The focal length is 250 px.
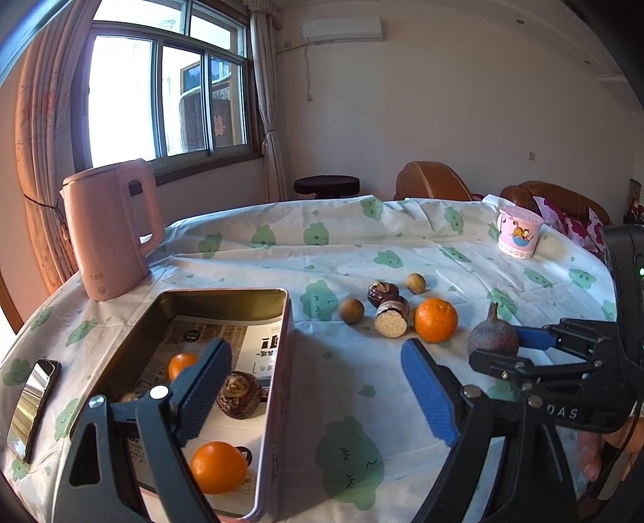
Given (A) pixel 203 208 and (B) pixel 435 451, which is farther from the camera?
(A) pixel 203 208

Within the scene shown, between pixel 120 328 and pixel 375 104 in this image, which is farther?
pixel 375 104

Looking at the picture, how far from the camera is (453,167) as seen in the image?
2055 millimetres

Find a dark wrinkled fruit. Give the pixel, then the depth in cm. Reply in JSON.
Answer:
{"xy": [240, 396], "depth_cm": 15.6}

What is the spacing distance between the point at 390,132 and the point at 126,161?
7.918ft

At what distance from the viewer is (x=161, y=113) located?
100.0 cm

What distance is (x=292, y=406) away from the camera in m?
0.171

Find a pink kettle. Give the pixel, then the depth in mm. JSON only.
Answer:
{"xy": [112, 229], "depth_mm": 287}

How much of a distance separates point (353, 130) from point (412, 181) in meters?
1.072

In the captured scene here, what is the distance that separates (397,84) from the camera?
1778 mm

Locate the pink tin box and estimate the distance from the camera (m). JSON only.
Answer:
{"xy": [281, 342], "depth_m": 0.174}

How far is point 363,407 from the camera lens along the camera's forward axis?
0.543 ft

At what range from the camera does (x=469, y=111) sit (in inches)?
66.75

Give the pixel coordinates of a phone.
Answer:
[34, 406]

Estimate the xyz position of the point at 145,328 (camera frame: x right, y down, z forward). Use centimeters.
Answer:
(-17.2, 5.4, 20.3)

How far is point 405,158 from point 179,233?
2.368 m

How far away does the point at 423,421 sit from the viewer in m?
0.147

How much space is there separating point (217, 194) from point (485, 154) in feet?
8.443

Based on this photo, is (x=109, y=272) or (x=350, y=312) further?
(x=109, y=272)

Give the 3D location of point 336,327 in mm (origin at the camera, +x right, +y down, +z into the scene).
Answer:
(22, 53, 247)

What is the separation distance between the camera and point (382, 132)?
2.085 meters
